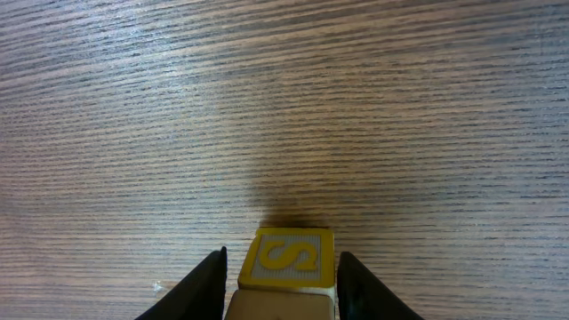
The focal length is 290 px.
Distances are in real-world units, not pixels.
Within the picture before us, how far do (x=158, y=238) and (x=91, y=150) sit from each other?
0.149 feet

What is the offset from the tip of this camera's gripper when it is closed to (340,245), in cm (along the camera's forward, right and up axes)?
(1.9, 2.3, 0.1)

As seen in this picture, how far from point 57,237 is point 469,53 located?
18.1cm

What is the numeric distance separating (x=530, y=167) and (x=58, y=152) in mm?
173

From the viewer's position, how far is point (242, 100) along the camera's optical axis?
98 millimetres

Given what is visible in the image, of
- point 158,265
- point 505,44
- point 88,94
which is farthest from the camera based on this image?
point 158,265

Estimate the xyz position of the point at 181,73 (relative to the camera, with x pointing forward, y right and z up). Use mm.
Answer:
(97, -34, 29)

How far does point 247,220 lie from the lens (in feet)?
0.379

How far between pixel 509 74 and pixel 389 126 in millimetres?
36

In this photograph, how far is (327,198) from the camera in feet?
0.351

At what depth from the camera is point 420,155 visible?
0.096 meters

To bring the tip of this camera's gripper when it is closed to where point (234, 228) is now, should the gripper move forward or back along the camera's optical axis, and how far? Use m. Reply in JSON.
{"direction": "forward", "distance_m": 0.023}

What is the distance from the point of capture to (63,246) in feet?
0.444

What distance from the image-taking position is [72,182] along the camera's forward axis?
0.396 ft

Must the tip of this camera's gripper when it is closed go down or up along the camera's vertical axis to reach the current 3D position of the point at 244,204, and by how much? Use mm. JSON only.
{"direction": "up", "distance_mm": 17}

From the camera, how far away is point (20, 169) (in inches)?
4.80

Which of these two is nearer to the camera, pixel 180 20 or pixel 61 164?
pixel 180 20

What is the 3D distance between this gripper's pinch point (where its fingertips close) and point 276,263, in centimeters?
0.3

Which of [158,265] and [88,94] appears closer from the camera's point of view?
[88,94]

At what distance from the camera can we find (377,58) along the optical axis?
3.43 inches

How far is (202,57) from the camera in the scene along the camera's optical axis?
0.309ft

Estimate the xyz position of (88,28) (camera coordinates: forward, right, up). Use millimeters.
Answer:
(96, -65, 44)

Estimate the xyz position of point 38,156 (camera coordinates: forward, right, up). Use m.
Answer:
(0.118, -0.101, 0.001)

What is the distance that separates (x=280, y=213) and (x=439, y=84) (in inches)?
2.76

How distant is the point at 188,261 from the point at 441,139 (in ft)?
0.371

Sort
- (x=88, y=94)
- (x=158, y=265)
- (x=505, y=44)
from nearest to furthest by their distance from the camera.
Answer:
(x=505, y=44) < (x=88, y=94) < (x=158, y=265)

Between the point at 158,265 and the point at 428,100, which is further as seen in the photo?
the point at 158,265
